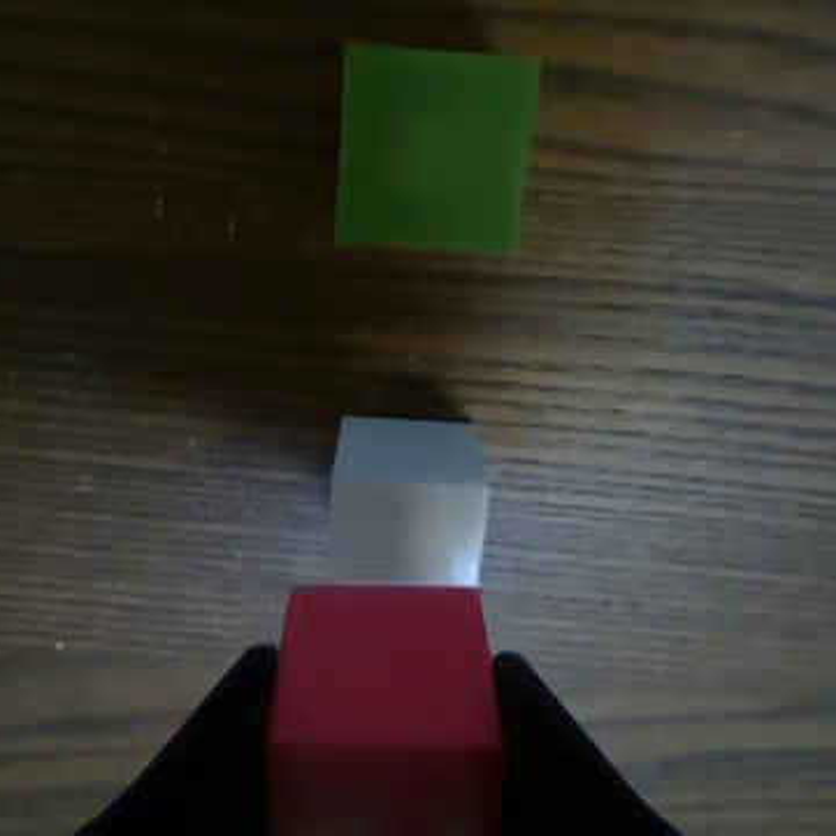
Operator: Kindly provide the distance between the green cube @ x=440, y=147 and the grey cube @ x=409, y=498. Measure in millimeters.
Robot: 54
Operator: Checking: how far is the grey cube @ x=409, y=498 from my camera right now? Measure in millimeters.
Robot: 122
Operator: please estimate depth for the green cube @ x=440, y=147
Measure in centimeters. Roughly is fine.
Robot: 10
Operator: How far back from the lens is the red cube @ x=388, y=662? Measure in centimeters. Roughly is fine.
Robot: 9
